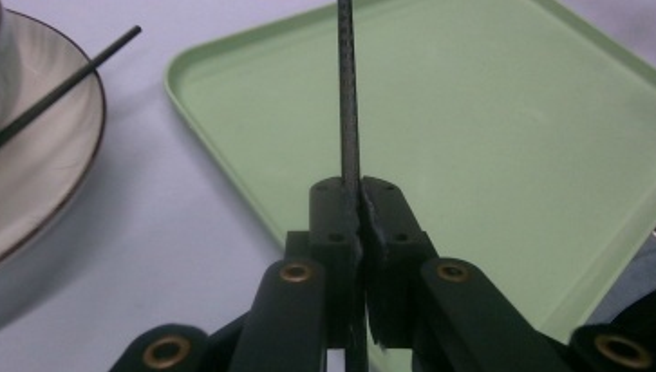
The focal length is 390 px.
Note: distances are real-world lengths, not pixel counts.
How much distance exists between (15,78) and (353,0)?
242mm

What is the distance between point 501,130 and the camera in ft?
0.93

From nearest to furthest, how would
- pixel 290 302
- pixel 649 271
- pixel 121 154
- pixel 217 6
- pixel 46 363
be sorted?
pixel 290 302 → pixel 46 363 → pixel 121 154 → pixel 649 271 → pixel 217 6

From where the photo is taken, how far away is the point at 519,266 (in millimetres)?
226

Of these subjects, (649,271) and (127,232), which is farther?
(649,271)

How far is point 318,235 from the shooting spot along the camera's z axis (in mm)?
79

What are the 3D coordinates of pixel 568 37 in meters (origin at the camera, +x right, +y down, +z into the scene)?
(0.228, -0.142, 0.378)

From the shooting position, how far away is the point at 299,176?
0.23 m

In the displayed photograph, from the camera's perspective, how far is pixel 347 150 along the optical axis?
10.3cm

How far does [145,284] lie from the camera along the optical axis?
0.581 feet

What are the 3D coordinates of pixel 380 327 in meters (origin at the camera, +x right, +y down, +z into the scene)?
(0.010, 0.028, 0.078)

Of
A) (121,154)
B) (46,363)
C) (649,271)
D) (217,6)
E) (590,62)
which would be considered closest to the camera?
(46,363)

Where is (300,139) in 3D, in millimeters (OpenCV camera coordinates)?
(-17, -28, 239)

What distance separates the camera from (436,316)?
64 millimetres

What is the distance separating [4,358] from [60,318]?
0.02 meters

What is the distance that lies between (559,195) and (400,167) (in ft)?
0.36

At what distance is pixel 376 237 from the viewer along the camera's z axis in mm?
80

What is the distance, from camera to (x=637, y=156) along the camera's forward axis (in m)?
0.30

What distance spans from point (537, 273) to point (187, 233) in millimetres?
195

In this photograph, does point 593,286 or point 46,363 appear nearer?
point 46,363

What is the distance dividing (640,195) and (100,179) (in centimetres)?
34.6

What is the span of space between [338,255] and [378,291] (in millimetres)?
11

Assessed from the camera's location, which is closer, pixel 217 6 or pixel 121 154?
pixel 121 154
